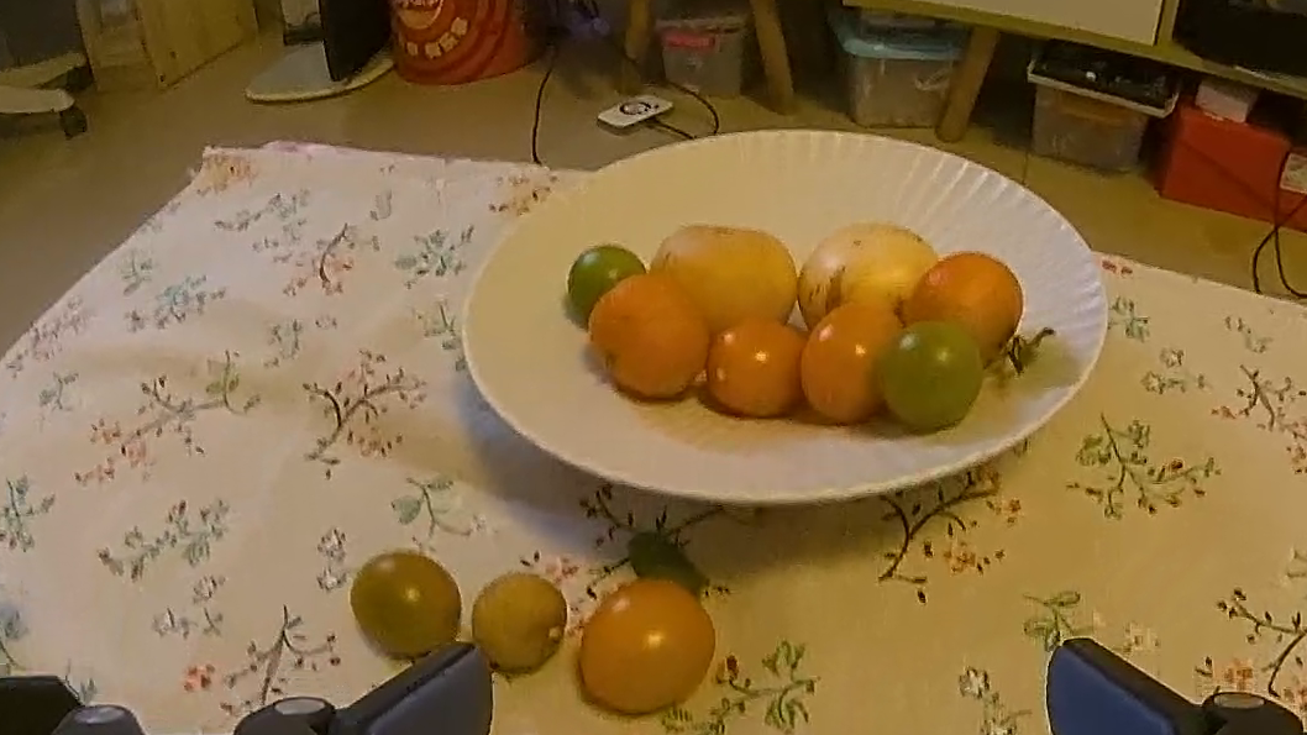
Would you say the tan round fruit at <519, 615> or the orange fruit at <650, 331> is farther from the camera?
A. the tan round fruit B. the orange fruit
B
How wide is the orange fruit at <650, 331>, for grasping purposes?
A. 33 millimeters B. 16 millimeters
A
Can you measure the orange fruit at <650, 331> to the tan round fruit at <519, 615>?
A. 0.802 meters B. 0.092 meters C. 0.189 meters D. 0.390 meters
B
